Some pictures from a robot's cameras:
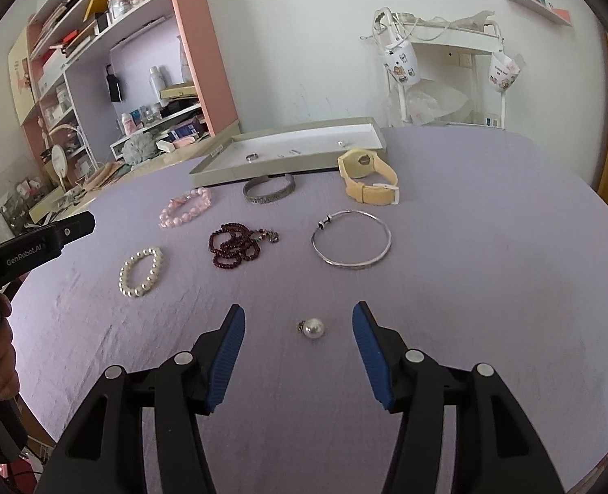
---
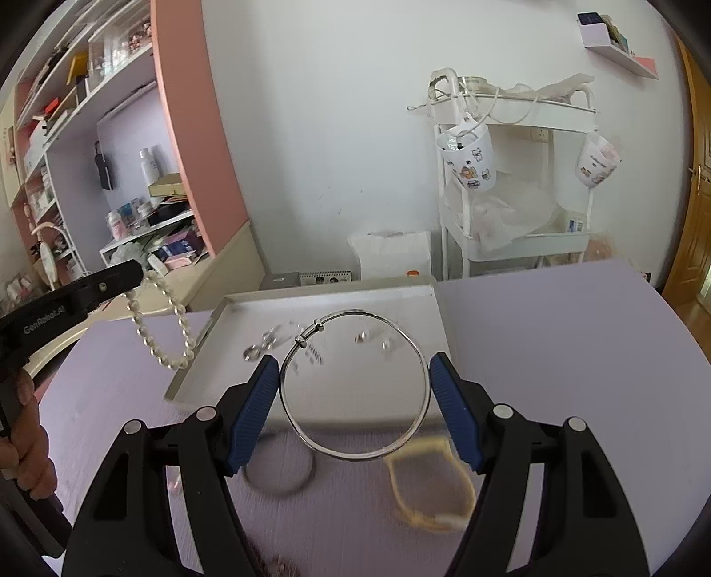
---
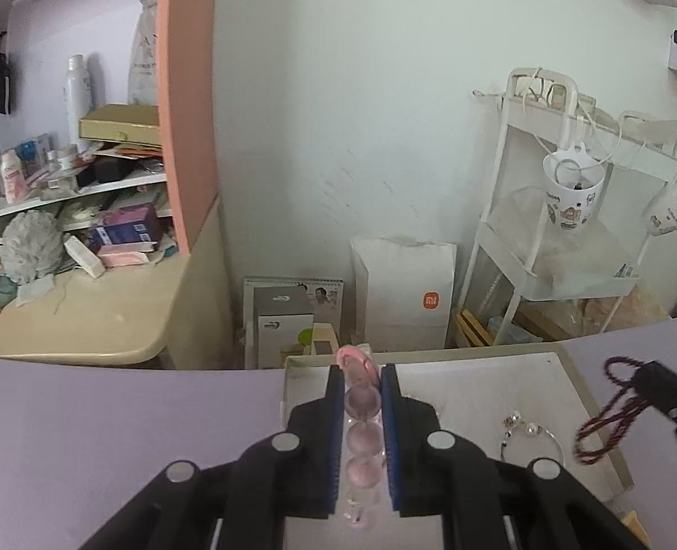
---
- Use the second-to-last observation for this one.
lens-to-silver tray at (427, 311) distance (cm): 31.1
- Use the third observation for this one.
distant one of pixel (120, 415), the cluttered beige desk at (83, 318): cluttered beige desk at (83, 318)
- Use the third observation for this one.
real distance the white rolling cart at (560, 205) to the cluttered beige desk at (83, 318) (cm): 68.2
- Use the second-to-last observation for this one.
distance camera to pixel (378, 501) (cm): 15.6
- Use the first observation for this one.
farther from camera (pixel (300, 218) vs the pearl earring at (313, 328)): pixel (300, 218)
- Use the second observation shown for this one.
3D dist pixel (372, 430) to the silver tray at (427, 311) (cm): 15.7
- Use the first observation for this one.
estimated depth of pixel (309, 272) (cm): 19.5
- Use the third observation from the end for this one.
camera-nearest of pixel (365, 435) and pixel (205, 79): pixel (365, 435)
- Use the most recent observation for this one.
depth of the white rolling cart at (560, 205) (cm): 41.7
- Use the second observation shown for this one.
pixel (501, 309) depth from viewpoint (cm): 29.4
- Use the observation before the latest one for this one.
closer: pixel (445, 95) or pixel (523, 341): pixel (523, 341)
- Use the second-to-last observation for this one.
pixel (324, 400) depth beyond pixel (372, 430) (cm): 3.5
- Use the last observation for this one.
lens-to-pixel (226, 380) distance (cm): 30.4
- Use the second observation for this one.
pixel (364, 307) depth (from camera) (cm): 33.7
